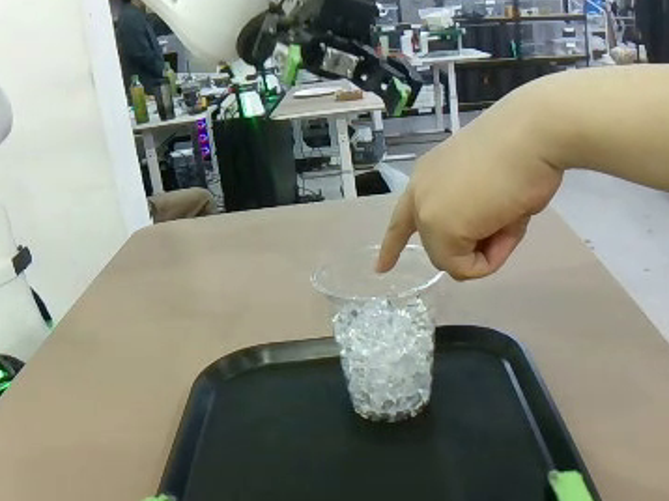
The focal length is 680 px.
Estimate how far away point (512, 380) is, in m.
0.469
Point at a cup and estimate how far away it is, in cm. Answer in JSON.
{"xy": [382, 322], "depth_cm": 42.1}
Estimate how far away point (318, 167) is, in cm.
475.4
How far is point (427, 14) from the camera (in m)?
5.089
